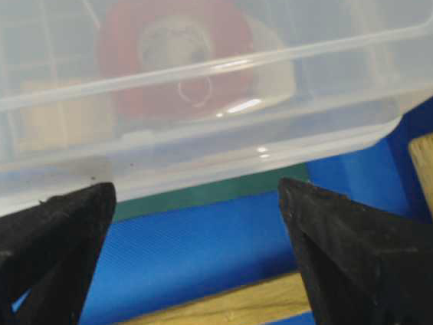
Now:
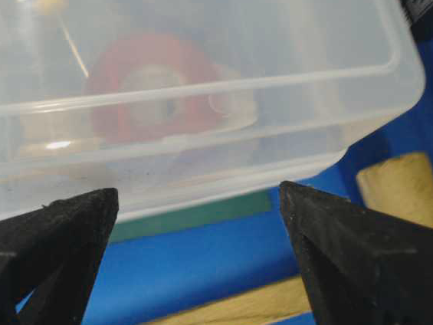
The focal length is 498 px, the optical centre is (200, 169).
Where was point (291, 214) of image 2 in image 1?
on the gripper
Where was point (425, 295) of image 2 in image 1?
on the gripper
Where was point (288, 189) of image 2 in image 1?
on the gripper
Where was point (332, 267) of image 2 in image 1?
on the gripper
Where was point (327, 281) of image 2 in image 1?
on the gripper
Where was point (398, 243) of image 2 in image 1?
on the gripper
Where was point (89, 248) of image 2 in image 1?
on the gripper
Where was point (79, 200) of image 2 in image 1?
on the gripper
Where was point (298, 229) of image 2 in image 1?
on the gripper
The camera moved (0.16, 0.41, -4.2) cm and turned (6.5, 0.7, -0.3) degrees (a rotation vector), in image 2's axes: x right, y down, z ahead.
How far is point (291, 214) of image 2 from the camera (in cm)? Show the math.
Same point in image 1: it moves with the camera, so can't triangulate
Depth by eye ≈ 14.6 cm
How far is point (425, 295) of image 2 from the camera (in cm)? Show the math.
Same point in image 1: it moves with the camera, so can't triangulate
Depth by eye ≈ 7.7 cm
